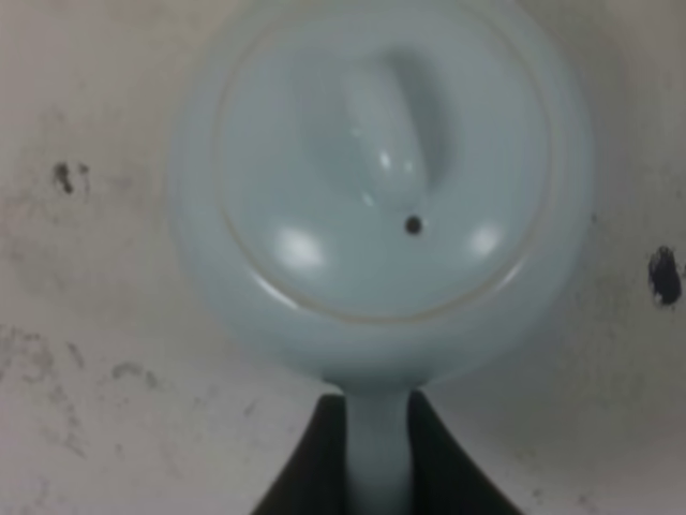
How far away from the viewer does the point at (47,160) sit (millimeters)? Leave out the unit.

187

I'd like to know the distance between the point at (14,119) and the point at (39,383). (in millimeters) Leave out the unit.

75

Give the depth of the point at (251,486) relative to the camera. (in millimeters) Leave out the unit.

172

Give the depth of the point at (39,383) relative to the camera. (in millimeters) Leave out the unit.

184

Compared with the point at (151,37), is the point at (582,222) closer to the camera? Reply YES or NO.

YES

If I'm looking through this camera, how far away is the point at (101,394) (millimeters)? Leave out the unit.

181

